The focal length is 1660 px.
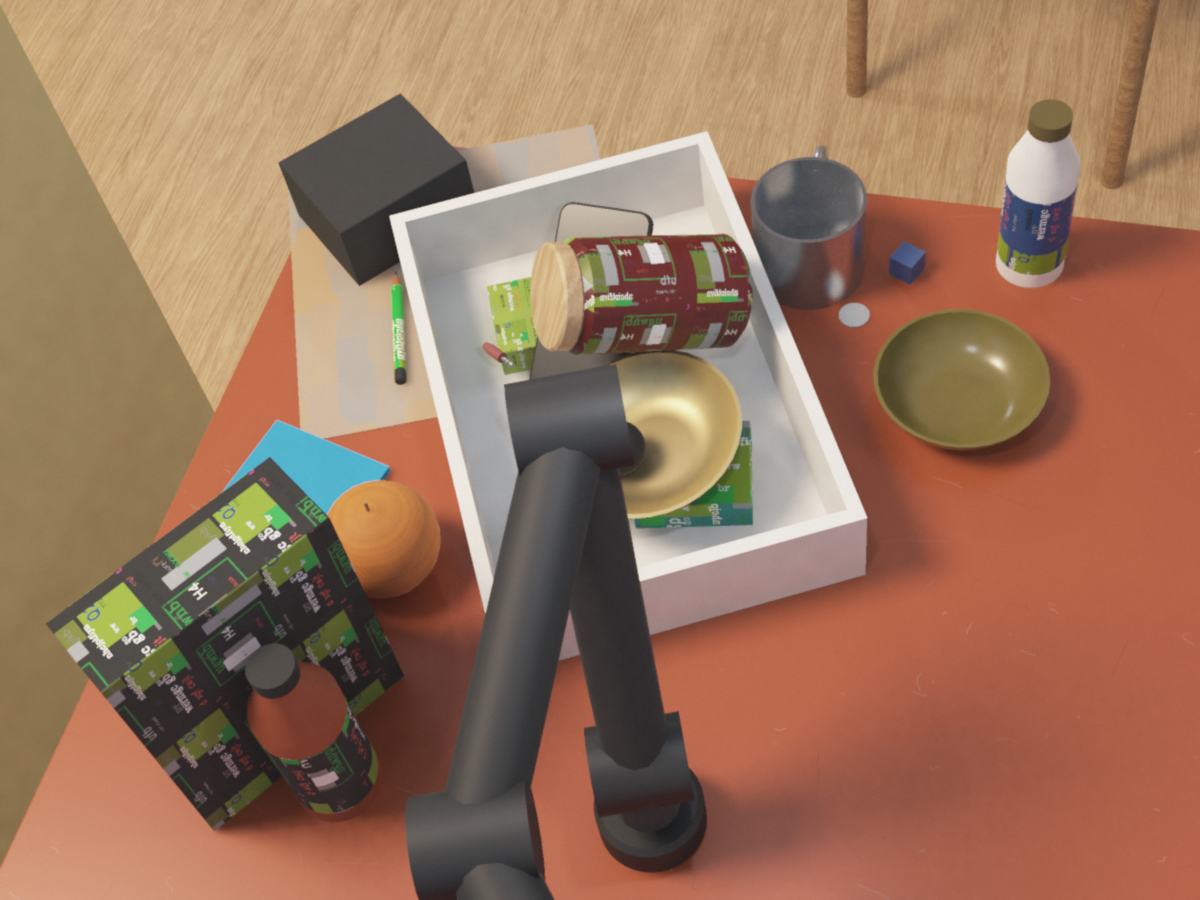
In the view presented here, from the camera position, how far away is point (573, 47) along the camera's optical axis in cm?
246.9

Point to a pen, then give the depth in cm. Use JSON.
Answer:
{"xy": [398, 332], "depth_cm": 132.6}

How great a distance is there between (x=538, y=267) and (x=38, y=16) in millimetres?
1799

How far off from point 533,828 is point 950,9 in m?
1.895

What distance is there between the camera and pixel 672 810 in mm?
1033

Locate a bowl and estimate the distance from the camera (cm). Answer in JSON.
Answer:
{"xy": [961, 379], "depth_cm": 124.4}

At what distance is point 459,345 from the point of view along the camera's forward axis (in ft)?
4.329

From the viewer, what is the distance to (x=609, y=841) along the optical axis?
1044mm

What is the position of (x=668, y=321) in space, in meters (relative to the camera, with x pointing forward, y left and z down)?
(1.157, -0.048, -0.089)

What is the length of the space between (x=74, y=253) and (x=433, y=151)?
1.579 feet

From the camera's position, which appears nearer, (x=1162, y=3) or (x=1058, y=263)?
(x=1058, y=263)

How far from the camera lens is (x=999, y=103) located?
2304mm

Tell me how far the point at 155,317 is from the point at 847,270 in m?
0.861

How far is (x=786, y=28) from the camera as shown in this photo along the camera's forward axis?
96.00 inches

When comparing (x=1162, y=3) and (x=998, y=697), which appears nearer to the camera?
(x=998, y=697)

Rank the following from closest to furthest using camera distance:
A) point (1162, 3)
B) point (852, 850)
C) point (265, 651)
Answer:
point (265, 651) < point (852, 850) < point (1162, 3)

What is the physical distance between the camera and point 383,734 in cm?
113.9

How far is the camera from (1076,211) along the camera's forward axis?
2.179 metres

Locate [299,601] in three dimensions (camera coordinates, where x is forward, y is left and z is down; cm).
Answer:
(102.1, 18.4, 9.3)
